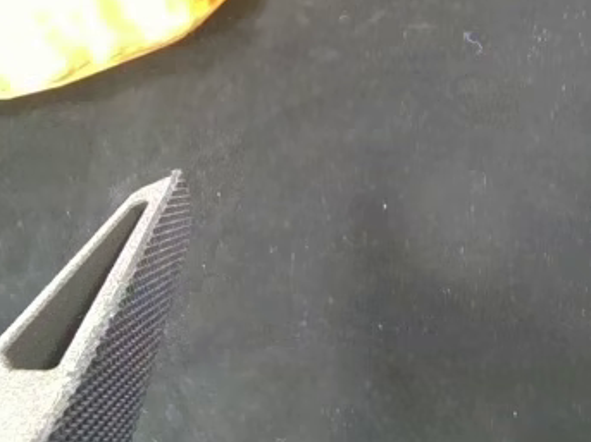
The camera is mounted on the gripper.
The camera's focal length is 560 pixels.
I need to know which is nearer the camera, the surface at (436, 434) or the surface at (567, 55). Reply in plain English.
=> The surface at (436, 434).
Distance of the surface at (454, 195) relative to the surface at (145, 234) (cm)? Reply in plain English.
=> The distance is about 13 cm.
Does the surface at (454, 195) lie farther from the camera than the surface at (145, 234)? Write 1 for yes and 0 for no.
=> 1
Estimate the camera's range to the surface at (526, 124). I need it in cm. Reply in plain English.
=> Its depth is about 22 cm.
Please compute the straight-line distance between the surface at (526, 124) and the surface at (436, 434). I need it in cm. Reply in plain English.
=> I'd say 12 cm.
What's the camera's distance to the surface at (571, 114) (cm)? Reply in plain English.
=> It's roughly 21 cm from the lens.
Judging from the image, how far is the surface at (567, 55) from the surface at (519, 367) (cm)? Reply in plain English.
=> Straight line: 13 cm.
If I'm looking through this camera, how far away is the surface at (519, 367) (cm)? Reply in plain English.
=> 18 cm or so.
